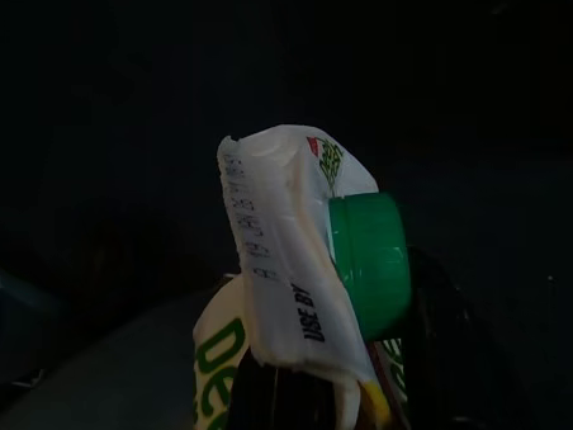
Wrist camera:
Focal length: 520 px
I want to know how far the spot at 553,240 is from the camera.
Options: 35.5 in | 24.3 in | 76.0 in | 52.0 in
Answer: 24.3 in
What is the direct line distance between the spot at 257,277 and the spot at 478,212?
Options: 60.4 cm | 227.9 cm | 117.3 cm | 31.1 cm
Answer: 60.4 cm
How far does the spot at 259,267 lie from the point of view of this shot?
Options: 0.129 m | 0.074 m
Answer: 0.074 m
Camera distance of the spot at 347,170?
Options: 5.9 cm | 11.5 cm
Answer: 11.5 cm
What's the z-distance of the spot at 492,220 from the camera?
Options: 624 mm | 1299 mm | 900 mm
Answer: 624 mm
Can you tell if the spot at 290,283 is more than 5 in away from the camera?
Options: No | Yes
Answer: No
